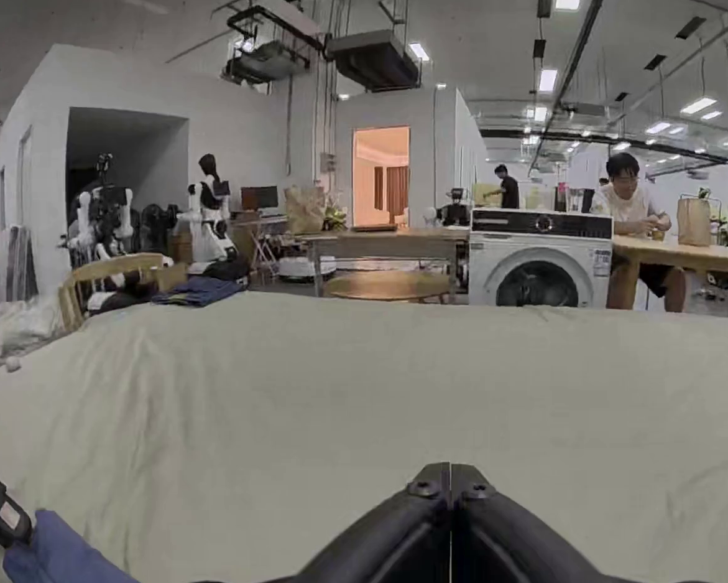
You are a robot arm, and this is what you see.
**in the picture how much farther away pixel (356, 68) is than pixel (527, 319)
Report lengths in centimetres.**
That's about 424.1 cm.

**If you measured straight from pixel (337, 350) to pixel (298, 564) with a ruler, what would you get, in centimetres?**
Roughly 47.5 cm.

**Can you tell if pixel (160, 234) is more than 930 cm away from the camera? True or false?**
false

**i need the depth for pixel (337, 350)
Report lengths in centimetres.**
70.1 cm or so.

